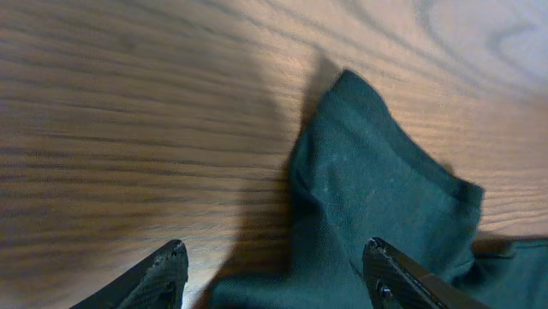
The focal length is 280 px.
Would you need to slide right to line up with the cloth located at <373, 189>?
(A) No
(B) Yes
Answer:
B
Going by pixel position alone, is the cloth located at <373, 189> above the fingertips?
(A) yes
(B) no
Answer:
A
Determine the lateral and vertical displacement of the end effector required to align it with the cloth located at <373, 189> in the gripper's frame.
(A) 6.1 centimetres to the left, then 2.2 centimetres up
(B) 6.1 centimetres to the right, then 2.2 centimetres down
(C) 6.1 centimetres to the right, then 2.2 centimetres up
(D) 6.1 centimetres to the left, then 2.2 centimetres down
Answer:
B
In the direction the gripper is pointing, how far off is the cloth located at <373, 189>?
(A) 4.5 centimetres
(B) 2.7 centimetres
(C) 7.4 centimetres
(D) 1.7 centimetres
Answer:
C
